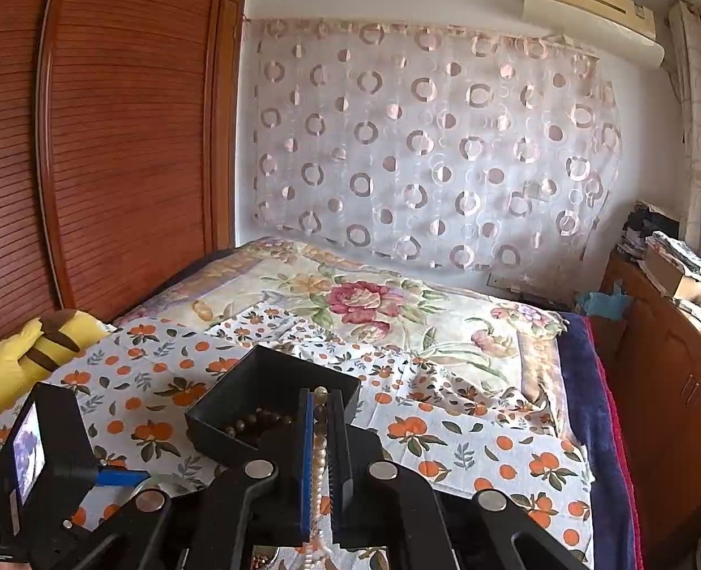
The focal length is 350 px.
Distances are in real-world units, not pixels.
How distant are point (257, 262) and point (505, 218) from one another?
4.641ft

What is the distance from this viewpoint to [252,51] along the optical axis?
1.89 meters

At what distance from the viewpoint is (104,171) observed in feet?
2.61

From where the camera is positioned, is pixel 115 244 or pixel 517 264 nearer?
pixel 115 244

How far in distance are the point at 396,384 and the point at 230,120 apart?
200.9 centimetres

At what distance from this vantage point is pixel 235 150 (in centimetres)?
220.6

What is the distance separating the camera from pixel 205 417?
0.30 m

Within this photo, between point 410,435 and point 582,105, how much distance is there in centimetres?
206.4

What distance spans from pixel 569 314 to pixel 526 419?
2.452 feet

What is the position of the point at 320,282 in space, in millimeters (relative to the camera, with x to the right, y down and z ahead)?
(-112, -10, 1296)

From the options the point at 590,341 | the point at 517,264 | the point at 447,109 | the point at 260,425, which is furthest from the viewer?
the point at 517,264

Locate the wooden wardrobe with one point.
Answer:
(39, 131)

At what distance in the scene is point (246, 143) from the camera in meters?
2.16

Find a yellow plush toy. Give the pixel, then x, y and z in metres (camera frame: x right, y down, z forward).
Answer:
(33, 351), at (-0.603, 0.113, 0.451)

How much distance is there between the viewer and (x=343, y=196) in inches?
83.79

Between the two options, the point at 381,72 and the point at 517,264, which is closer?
the point at 381,72

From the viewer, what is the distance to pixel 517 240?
1.88 meters

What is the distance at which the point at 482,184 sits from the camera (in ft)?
6.07

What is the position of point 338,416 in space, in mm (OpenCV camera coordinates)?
(-3, 39, 100)

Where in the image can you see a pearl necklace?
(319, 476)
